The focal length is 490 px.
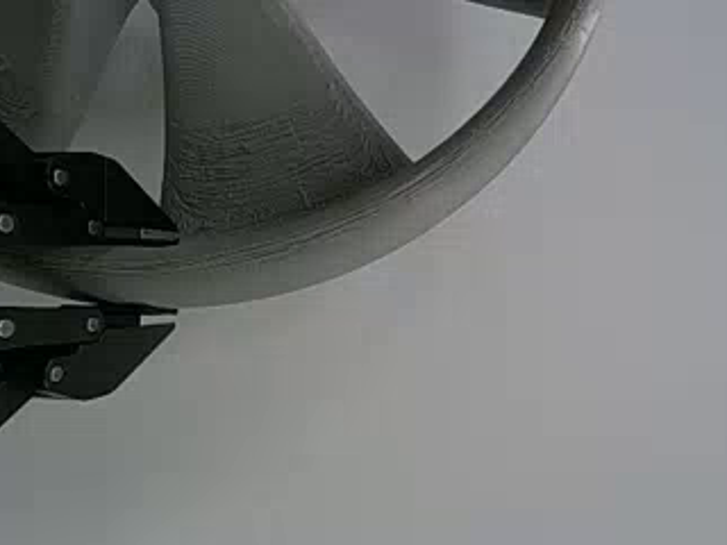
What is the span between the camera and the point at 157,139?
25.0 cm

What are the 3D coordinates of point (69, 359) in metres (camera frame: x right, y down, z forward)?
(-0.066, 0.020, 0.110)

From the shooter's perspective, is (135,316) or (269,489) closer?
(135,316)

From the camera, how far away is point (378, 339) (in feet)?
0.760

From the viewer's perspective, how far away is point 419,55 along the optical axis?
252 millimetres

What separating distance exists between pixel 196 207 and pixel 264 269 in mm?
39

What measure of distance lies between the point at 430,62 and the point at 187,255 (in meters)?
0.184

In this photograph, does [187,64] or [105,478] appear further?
[105,478]

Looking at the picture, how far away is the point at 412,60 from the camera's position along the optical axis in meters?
0.252

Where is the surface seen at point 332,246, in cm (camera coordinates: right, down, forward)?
(-0.8, -0.6, 12.3)

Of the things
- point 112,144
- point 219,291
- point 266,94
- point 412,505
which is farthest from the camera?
point 112,144

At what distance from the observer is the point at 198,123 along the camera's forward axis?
15.1 cm

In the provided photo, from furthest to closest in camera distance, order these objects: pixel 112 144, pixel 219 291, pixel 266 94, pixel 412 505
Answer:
1. pixel 112 144
2. pixel 412 505
3. pixel 266 94
4. pixel 219 291

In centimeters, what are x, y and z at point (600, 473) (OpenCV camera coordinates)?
(10.8, 9.2, 21.9)

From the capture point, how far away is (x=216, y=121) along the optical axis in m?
0.151

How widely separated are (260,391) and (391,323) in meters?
0.069

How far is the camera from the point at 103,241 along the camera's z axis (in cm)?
11.7

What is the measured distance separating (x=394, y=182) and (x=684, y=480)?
0.204 m

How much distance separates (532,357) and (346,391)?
89 mm

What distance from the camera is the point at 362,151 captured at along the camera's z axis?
149 mm

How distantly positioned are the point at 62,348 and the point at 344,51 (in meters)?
0.203

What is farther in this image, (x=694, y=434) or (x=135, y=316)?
(x=694, y=434)

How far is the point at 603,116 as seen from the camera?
0.800ft
